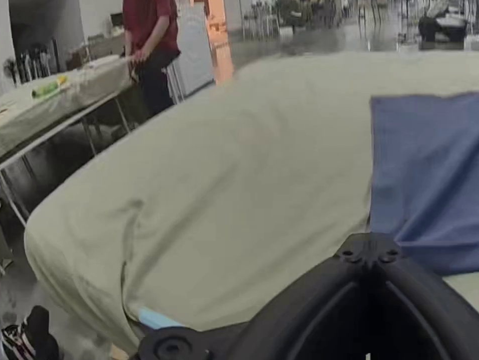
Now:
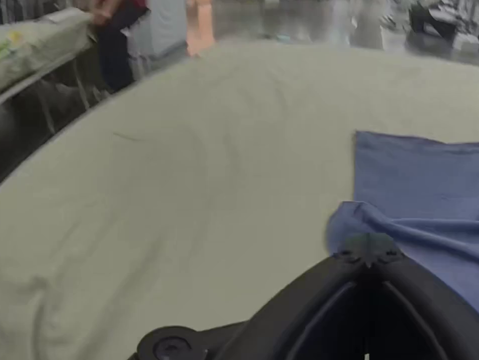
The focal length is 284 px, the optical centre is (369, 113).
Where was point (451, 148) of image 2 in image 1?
[448, 98]
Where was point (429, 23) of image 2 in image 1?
[439, 31]
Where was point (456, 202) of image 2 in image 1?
[449, 123]
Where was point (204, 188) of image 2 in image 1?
[265, 136]
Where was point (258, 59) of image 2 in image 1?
[289, 69]
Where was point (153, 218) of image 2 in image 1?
[229, 154]
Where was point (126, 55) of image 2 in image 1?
[167, 91]
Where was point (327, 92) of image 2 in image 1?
[348, 80]
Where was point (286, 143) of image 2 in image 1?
[321, 108]
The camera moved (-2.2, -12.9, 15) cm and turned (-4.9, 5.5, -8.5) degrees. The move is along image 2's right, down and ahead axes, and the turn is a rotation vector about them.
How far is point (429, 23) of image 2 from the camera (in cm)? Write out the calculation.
Match in image 1: (439, 31)
Lens distortion: small
Without the rotation = (439, 31) rotated by (4.9, -5.5, 8.5) degrees = (425, 16)
Disparity in y = 16 - 23 = -7 px, too small to triangulate
Depth ≈ 390.4 cm
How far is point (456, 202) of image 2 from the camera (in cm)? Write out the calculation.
Match in image 1: (449, 123)
Lens distortion: too large to triangulate
Depth ≈ 36.3 cm
